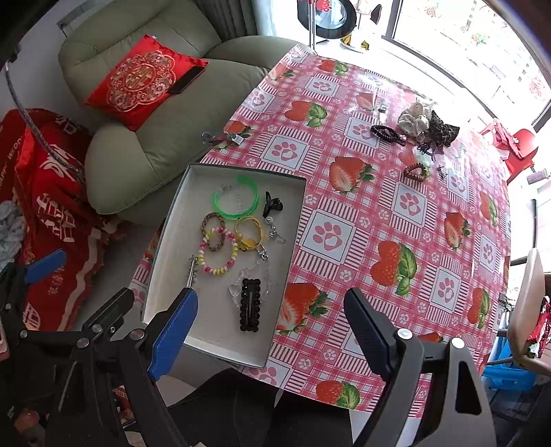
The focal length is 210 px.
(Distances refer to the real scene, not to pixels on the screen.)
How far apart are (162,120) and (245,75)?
32.6 cm

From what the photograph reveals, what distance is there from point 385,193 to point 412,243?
0.104 m

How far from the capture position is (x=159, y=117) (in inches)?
23.18

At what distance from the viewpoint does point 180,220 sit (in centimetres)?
35.5

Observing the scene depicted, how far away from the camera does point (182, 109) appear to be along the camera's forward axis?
0.578m

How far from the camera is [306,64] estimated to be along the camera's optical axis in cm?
46.0

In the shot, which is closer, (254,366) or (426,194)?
(254,366)

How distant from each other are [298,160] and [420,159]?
0.277m

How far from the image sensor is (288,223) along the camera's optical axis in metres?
0.338

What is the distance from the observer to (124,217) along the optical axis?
0.607 m

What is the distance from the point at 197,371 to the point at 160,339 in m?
0.957

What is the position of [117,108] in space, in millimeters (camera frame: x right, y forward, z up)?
(-602, 561, 501)

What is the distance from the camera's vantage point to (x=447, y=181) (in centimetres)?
33.5

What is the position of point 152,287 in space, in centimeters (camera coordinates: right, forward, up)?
(-19.6, 30.7, -8.7)

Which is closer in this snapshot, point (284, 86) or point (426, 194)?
point (426, 194)

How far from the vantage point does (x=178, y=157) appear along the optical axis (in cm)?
57.7

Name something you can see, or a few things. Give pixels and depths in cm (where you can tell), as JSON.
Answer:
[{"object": "red strawberry-check cloth", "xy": [396, 223], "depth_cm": 32.5}, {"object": "black band", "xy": [385, 132]}, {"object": "shallow white tray", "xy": [206, 340], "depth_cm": 30.0}, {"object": "black beaded snap clip", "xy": [249, 304], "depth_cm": 30.3}, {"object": "green bangle", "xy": [236, 202]}, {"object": "pink-yellow bead bracelet", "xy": [217, 251]}]

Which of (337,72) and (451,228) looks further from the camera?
(337,72)
